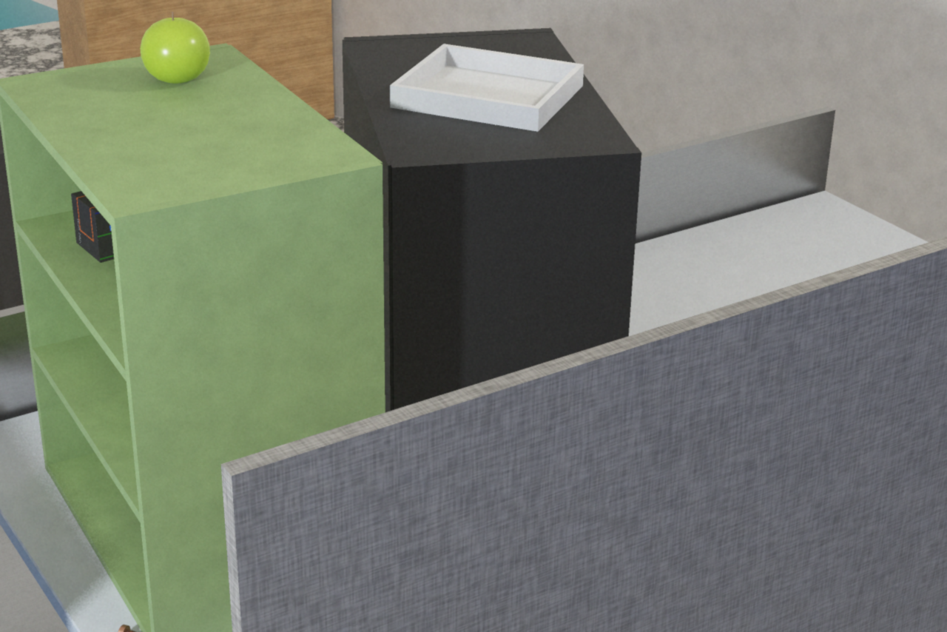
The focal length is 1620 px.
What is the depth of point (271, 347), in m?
1.799
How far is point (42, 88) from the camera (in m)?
1.960
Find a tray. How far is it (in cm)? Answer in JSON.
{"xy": [487, 86], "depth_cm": 212.6}
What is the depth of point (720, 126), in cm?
442.2
